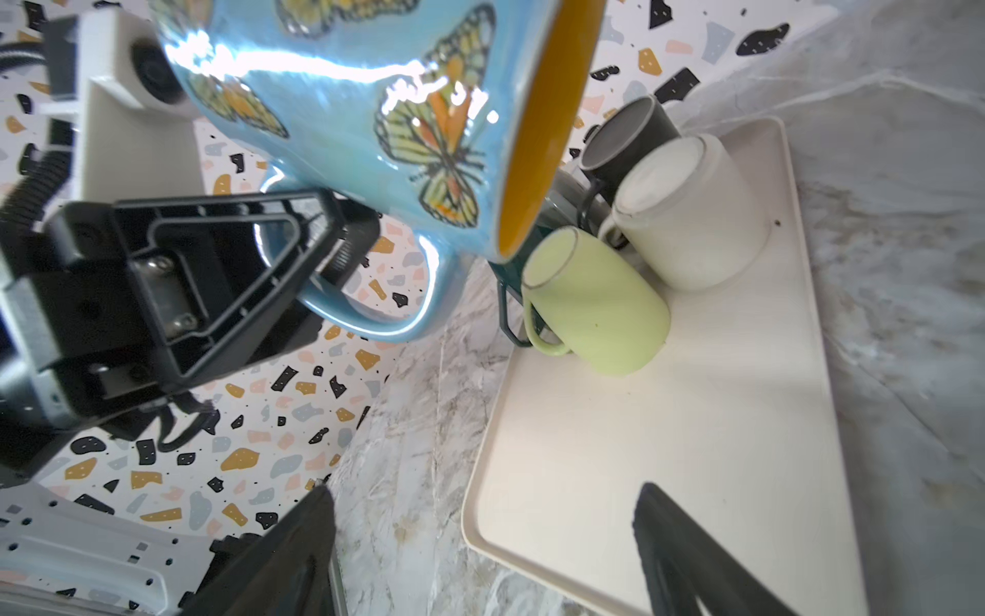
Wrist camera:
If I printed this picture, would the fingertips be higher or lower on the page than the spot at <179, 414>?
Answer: The fingertips are lower in the picture.
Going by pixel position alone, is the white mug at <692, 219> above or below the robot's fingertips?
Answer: In the picture, the white mug at <692, 219> is above the robot's fingertips.
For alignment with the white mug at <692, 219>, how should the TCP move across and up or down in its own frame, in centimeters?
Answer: Move the gripper 13.8cm right and 3.3cm up.
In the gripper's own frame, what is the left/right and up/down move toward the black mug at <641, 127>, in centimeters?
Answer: The gripper should go 12.7cm right and 8.4cm up.
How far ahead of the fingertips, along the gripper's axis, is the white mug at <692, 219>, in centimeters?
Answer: 17.2cm in the pointing direction.
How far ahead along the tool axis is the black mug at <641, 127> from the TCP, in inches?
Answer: 10.1in along the approach axis.
